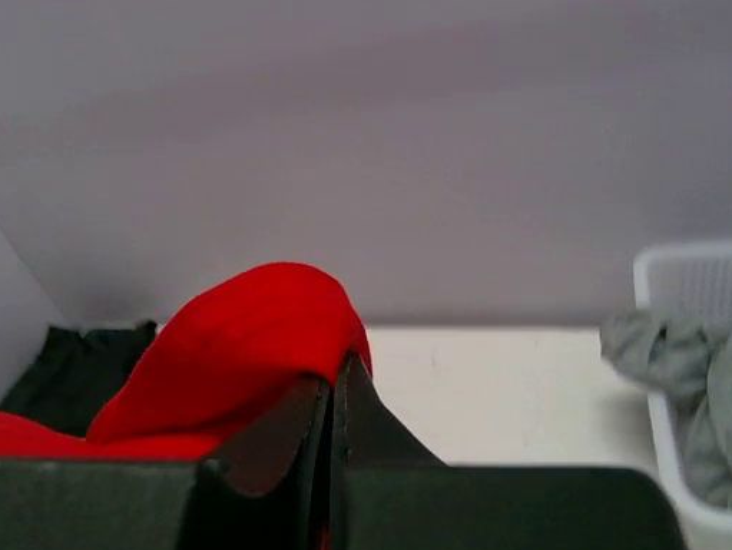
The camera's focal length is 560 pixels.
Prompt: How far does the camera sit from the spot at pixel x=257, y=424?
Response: 9.3 cm

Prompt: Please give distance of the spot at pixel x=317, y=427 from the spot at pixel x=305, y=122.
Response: 60.7 cm

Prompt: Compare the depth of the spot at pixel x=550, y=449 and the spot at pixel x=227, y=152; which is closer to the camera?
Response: the spot at pixel x=550, y=449

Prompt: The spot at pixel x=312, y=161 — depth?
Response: 69.0 cm

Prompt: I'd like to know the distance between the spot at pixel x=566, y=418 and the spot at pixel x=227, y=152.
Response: 51.5 cm

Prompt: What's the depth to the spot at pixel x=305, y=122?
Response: 66.3 cm

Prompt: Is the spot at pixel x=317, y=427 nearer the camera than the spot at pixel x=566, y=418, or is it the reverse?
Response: the spot at pixel x=317, y=427

